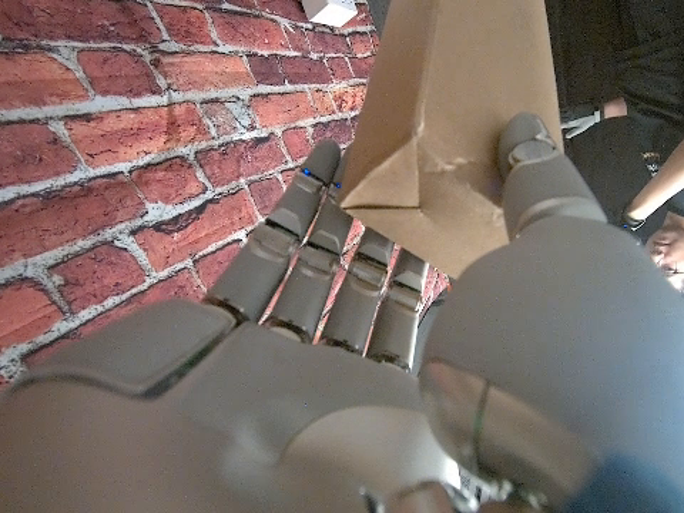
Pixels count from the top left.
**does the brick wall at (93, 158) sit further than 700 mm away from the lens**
no

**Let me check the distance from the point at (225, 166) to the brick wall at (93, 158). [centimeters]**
16.9 cm

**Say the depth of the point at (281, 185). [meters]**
0.647 m

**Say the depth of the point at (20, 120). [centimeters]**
40.4 cm

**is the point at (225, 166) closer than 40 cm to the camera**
no

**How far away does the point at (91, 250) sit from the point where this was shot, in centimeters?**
41.9 cm

